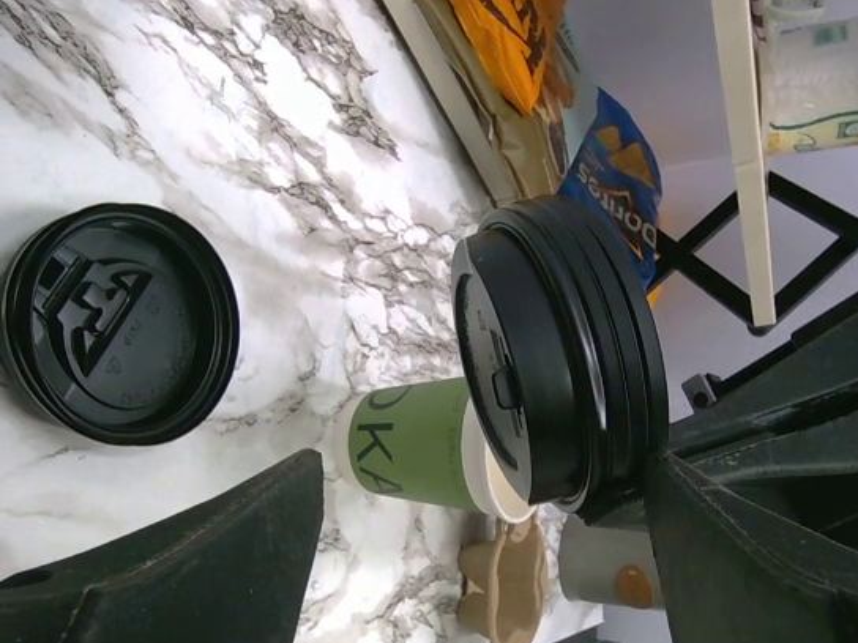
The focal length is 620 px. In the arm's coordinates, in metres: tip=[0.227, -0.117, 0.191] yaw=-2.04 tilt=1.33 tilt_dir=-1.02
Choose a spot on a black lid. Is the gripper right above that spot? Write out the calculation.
Black lid: at (120, 306)
Spot straight below the gripper: (482, 461)
Gap right in the picture ≈ 0.013 m (as if seen from straight overhead; perspective puts the point's pixel left of the landing spot)
Gap up in the picture ≈ 0.058 m
Picture right, in the arm's axes = (cos(yaw), sin(yaw)) = (cos(-2.04), sin(-2.04)) = (-0.452, -0.892)
Picture up, in the arm's axes = (-sin(yaw), cos(yaw)) = (0.892, -0.452)
Move = gap right · picture right + gap up · picture up = 0.013 · (-0.452, -0.892) + 0.058 · (0.892, -0.452) = (0.046, -0.038) m
New position = tip + move = (0.227, -0.117) + (0.046, -0.038) = (0.273, -0.155) m
Length of the move = √(0.046² + (-0.038)²) = 0.060 m
Lined up (within 0.02 m)? 0.060 ≥ 0.02, so no
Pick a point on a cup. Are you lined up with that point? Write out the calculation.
Cup: at (412, 443)
Spot straight below the gripper: (482, 461)
Gap right in the picture ≈ 0.150 m (as if seen from straight overhead; perspective puts the point's pixel left of the landing spot)
Gap up in the picture ≈ 0.007 m
Picture right, in the arm's axes = (cos(yaw), sin(yaw)) = (cos(-2.04), sin(-2.04)) = (-0.452, -0.892)
Picture up, in the arm's axes = (-sin(yaw), cos(yaw)) = (0.892, -0.452)
Move = gap right · picture right + gap up · picture up = 0.150 · (-0.452, -0.892) + 0.007 · (0.892, -0.452) = (-0.062, -0.137) m
New position = tip + move = (0.227, -0.117) + (-0.062, -0.137) = (0.165, -0.254) m
Length of the move = √((-0.062)² + (-0.137)²) = 0.150 m
Lined up (within 0.02 m)? 0.150 ≥ 0.02, so no
